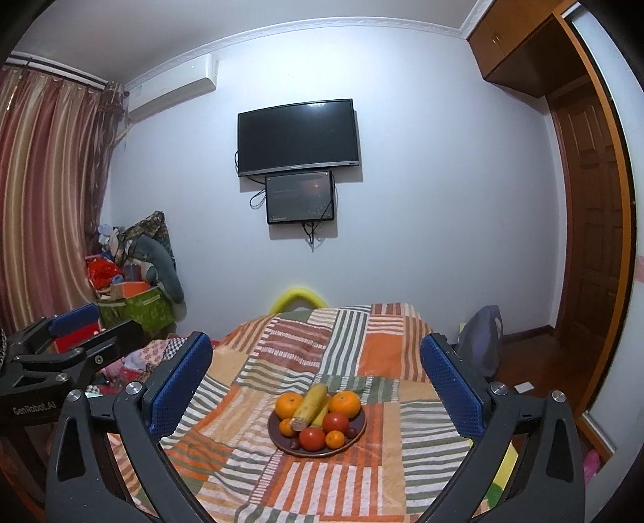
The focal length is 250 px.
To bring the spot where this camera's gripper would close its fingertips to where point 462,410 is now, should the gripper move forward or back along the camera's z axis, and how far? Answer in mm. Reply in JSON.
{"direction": "back", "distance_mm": 59}

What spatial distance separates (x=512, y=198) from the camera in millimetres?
1273

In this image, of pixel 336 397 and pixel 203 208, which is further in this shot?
pixel 203 208

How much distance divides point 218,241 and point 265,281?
41.0cm

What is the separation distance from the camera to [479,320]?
4.192ft

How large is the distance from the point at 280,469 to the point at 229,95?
1.946 metres

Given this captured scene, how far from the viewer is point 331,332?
2.469ft

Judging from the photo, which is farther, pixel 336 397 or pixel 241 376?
pixel 241 376

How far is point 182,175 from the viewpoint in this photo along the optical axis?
4.931 feet

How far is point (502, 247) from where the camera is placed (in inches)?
52.95

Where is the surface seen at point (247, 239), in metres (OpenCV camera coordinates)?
(-0.426, -0.168, 1.535)

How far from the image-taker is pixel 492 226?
133.1cm

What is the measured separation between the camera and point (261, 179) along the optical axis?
1.456 meters

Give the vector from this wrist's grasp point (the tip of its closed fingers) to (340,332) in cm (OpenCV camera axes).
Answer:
(7.9, 16.9, 62.6)

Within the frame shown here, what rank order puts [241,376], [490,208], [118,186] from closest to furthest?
[241,376]
[490,208]
[118,186]

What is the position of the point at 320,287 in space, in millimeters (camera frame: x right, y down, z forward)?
(35, 129, 1536)

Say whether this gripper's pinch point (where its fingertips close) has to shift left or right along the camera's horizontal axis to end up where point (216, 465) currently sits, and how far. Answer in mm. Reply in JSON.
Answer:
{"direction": "left", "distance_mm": 173}

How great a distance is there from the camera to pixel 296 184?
53.70 inches

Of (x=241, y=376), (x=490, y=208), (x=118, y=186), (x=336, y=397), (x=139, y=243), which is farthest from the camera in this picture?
(x=118, y=186)

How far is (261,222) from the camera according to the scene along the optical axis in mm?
1506

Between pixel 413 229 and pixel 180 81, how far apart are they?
194.9 centimetres

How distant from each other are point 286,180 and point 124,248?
1258mm

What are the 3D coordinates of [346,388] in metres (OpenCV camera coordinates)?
(0.078, 0.300, 0.558)

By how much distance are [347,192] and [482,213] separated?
907mm

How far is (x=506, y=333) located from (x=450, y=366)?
202.7 centimetres

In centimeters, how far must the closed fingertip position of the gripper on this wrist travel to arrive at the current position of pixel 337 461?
34.3
